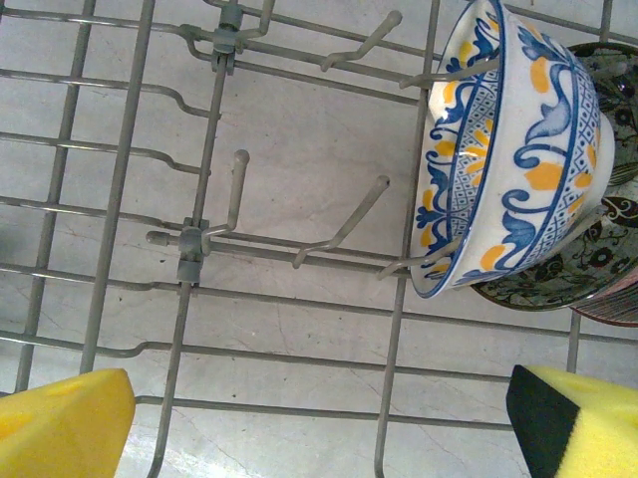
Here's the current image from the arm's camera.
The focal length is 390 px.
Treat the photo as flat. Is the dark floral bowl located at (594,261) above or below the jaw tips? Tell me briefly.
The dark floral bowl located at (594,261) appears above the jaw tips in the photo.
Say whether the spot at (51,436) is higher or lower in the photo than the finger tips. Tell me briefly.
In the photo, the spot at (51,436) appears lower than the finger tips.
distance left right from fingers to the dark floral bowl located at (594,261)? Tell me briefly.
13.3 centimetres to the right.
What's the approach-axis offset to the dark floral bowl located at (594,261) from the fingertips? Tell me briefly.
9.6 centimetres ahead.
